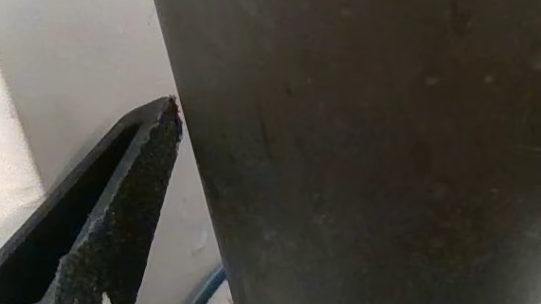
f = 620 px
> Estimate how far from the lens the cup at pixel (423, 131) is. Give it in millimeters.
71 millimeters
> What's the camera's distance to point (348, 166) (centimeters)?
8 centimeters
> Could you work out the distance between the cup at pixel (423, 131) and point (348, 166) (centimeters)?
1 centimeter
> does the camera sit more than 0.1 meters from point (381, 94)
nope
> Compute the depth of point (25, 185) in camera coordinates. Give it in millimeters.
120 millimeters
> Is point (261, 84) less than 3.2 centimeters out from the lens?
nope
